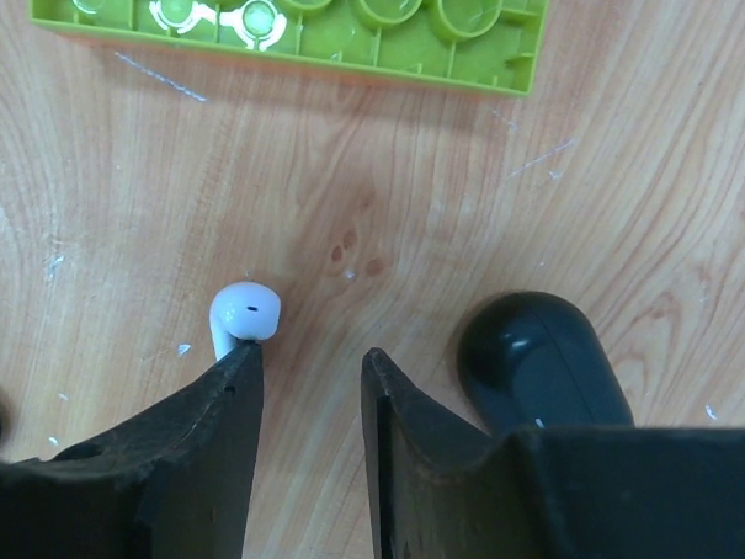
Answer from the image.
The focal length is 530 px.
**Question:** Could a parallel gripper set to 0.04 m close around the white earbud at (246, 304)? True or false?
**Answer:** True

